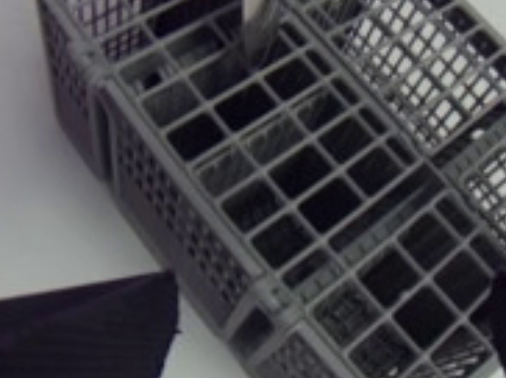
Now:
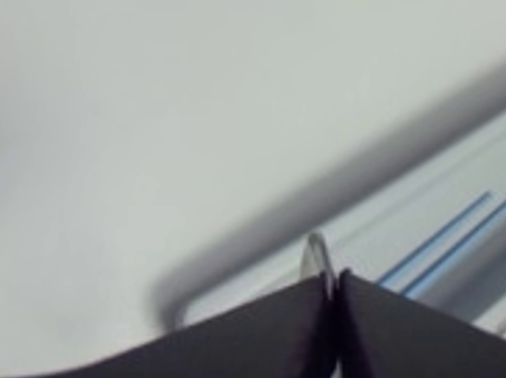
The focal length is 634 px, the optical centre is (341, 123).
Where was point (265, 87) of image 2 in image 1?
out of view
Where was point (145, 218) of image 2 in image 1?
out of view
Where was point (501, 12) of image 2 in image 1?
out of view
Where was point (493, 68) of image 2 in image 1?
out of view
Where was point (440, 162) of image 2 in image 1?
out of view
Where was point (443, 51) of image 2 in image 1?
out of view
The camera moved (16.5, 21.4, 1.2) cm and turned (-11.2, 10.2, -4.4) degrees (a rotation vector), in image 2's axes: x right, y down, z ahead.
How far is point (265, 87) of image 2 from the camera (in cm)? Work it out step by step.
In image 1: out of view, so can't triangulate
Estimated depth ≈ 34.5 cm
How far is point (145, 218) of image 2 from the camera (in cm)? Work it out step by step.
In image 1: out of view, so can't triangulate
Estimated depth ≈ 29.3 cm
